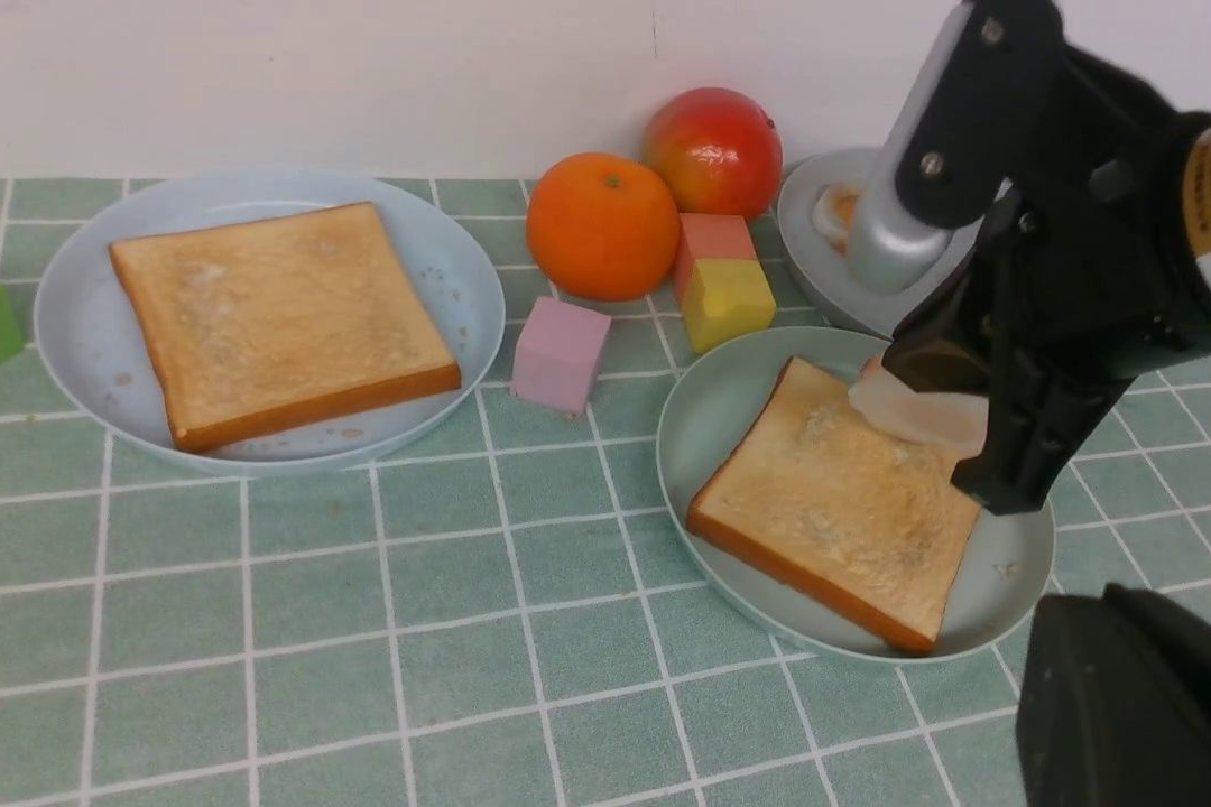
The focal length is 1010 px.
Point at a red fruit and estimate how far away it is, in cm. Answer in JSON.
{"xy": [712, 151], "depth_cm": 52.1}
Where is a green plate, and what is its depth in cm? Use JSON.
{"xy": [714, 426], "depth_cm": 47.3}
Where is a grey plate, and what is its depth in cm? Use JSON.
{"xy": [811, 240], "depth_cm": 58.5}
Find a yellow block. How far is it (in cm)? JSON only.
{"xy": [726, 300], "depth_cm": 48.7}
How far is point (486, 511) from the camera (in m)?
0.42
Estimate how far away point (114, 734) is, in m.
0.33
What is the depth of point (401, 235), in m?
0.51
